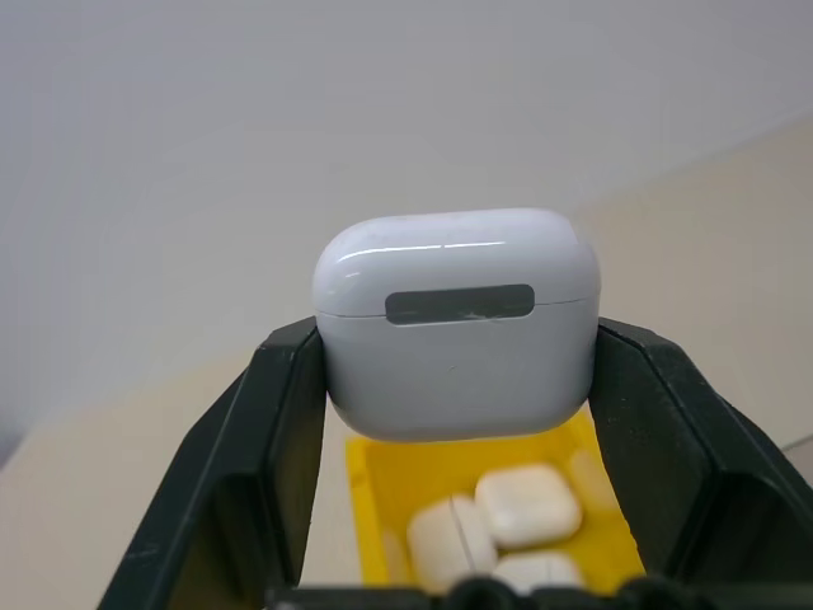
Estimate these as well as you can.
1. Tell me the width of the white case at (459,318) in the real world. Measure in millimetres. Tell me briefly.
Close to 47 millimeters.
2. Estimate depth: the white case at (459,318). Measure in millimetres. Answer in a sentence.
It's 84 millimeters away.
